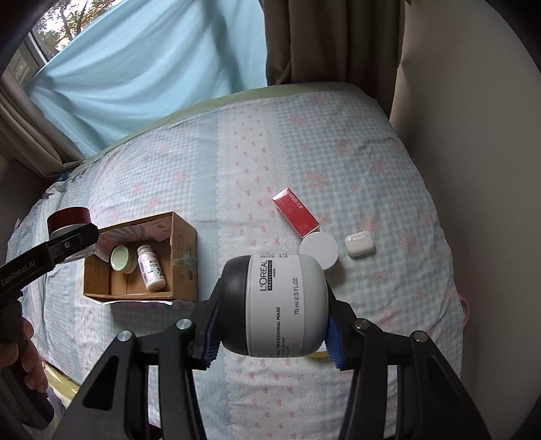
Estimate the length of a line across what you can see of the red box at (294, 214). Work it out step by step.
Physical size ≈ 4.2 cm
Edge pixels: (288, 220), (304, 206)
Apparent size = sqrt((304 - 288)^2 + (220 - 206)^2) = 21 px
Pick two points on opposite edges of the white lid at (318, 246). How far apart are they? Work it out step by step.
Physical size ≈ 6.8 cm
Edge pixels: (305, 237), (336, 259)
Apparent size = sqrt((336 - 305)^2 + (259 - 237)^2) = 38 px
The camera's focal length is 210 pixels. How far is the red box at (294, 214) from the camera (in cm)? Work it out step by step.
Distance = focal length * physical size / apparent size = 210 * 4.2 / 21 = 42.0 cm
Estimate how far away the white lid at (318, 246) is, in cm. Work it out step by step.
Distance = focal length * physical size / apparent size = 210 * 6.8 / 38 = 37.6 cm
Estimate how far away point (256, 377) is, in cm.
32.7
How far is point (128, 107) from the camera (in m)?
0.745
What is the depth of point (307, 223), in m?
0.386
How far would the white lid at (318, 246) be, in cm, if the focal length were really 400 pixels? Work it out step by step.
Distance = focal length * physical size / apparent size = 400 * 6.8 / 38 = 71.6 cm
